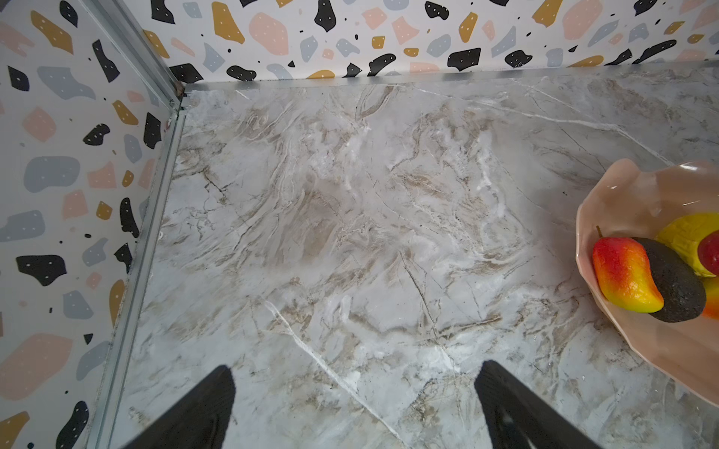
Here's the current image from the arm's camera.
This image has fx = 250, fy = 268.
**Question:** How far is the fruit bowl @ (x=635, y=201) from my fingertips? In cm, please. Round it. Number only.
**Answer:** 41

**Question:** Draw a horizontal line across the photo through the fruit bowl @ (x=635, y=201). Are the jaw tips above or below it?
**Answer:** below

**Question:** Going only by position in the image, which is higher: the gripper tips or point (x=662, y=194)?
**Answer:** point (x=662, y=194)

